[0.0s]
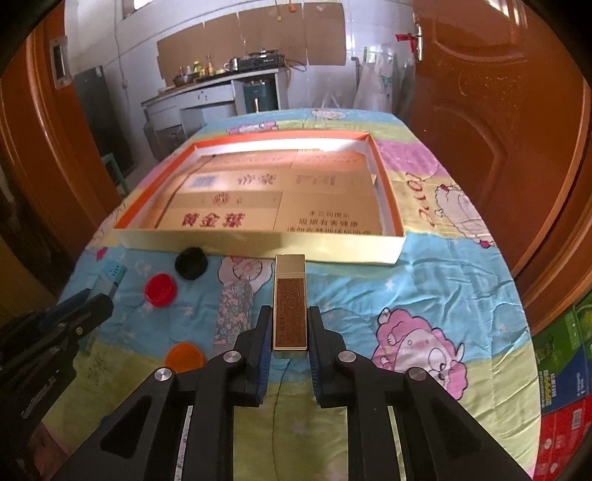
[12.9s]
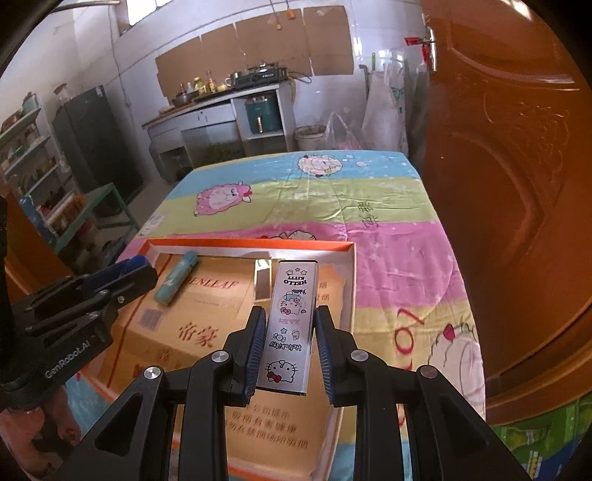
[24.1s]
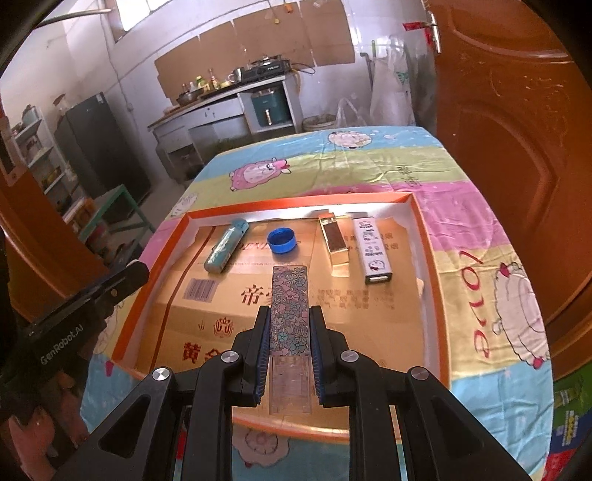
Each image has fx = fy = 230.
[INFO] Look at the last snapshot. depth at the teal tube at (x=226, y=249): 9.9 inches.
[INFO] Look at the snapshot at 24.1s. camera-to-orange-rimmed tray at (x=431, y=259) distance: 6.5 inches.
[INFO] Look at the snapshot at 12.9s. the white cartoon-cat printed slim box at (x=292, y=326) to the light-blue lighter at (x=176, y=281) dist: 8.0 inches.
